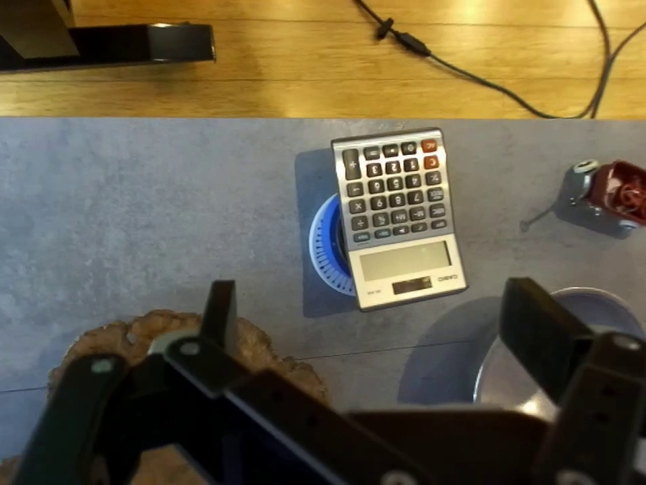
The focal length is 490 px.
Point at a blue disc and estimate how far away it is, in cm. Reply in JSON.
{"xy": [323, 243], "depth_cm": 44.5}
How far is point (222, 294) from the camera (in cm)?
14.6
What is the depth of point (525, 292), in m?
0.145
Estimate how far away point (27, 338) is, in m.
0.411
